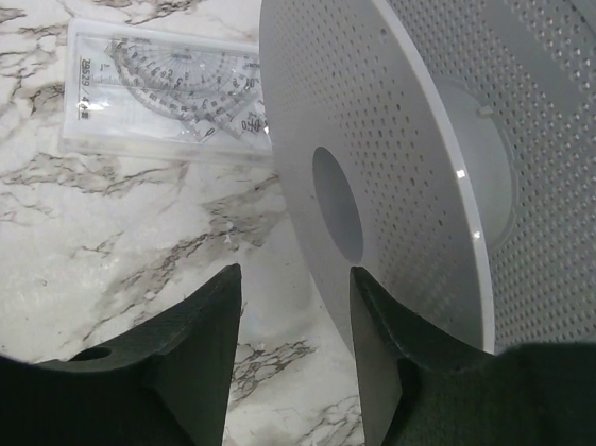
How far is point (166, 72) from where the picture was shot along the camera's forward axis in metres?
0.27

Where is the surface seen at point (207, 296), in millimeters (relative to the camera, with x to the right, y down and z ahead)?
(-24, 20, 112)

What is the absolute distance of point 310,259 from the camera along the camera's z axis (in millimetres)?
267

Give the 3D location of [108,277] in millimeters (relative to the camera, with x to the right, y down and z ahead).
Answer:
(-118, 34, 263)

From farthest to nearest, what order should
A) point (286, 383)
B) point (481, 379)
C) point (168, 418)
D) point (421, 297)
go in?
point (286, 383), point (421, 297), point (168, 418), point (481, 379)

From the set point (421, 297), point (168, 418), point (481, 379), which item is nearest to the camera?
point (481, 379)

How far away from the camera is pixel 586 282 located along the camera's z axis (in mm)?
141

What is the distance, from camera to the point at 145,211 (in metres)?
0.27

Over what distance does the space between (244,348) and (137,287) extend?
8.0cm

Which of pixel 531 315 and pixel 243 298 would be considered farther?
pixel 243 298

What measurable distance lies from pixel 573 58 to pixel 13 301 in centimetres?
30.0

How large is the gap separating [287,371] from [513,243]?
178mm

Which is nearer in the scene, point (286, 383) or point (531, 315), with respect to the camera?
point (531, 315)

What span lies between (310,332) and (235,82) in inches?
6.97

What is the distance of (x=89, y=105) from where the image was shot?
259 millimetres

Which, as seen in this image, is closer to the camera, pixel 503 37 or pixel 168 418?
pixel 168 418

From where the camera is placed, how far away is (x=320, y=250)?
0.23m

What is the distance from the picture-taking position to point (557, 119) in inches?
5.21

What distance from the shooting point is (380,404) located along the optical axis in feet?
0.26

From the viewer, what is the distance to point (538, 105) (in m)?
0.14

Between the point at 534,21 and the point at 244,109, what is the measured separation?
186 mm

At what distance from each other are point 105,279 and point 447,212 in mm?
228

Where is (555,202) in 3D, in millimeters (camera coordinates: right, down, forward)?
(91, -7, 143)
